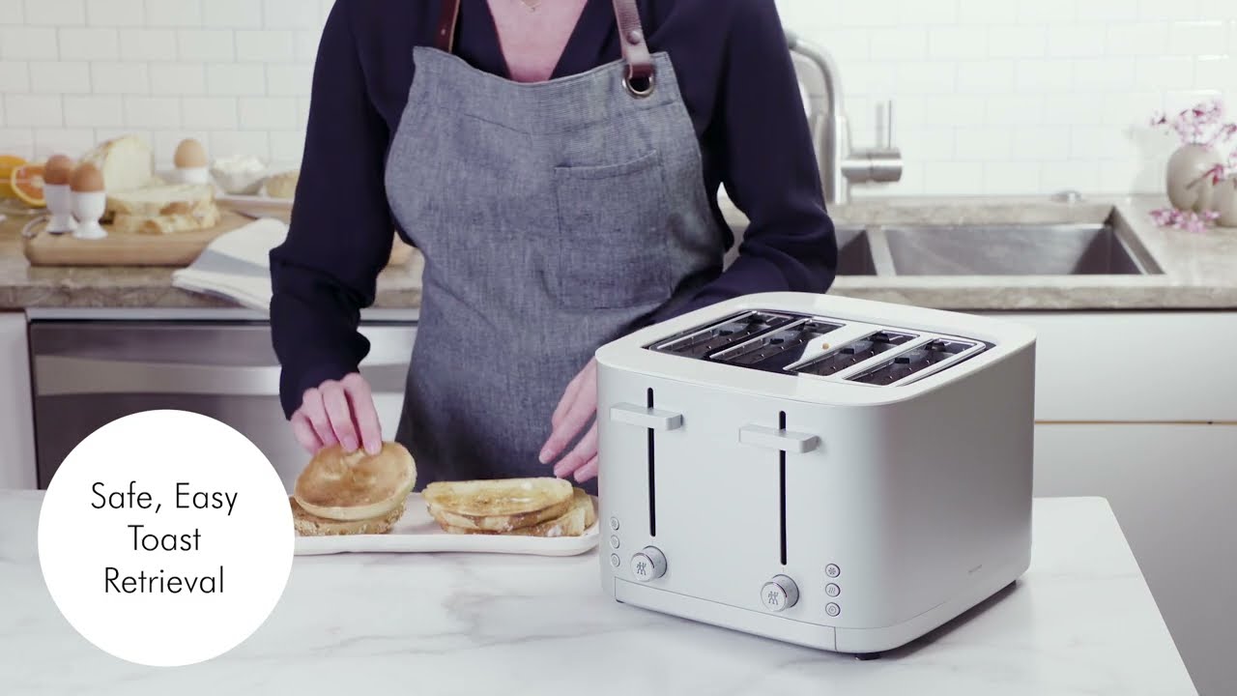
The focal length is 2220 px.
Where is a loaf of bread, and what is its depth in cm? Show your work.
Location: (167, 221)
Edge pixels: (111, 227), (221, 217)
Size in the image = √((221 - 111)² + (227 - 217)²) = 110 px
Actual size ≈ 17.2 cm
Distance = focal length × actual size / size in the image = 2220 × 17.2 / 110 = 347.1 cm
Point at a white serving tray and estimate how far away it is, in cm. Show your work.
Location: (442, 542)
Edge pixels: (299, 537), (595, 542)
Size in the image = √((595 - 299)² + (542 - 537)²) = 296 px
Actual size ≈ 27.7 cm
Distance = focal length × actual size / size in the image = 2220 × 27.7 / 296 = 207.8 cm
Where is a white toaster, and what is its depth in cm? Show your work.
Location: (816, 468)
Edge pixels: (600, 476), (1030, 461)
Size in the image = √((1030 - 600)² + (476 - 461)²) = 430 px
Actual size ≈ 36.5 cm
Distance = focal length × actual size / size in the image = 2220 × 36.5 / 430 = 188.4 cm
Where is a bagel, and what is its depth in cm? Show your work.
Location: (356, 483)
Edge pixels: (292, 493), (416, 474)
Size in the image = √((416 - 292)² + (493 - 474)²) = 125 px
Actual size ≈ 12.0 cm
Distance = focal length × actual size / size in the image = 2220 × 12.0 / 125 = 213.1 cm
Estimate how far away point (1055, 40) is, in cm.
377.4
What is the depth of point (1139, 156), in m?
3.828
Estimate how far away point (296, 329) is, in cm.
246.2
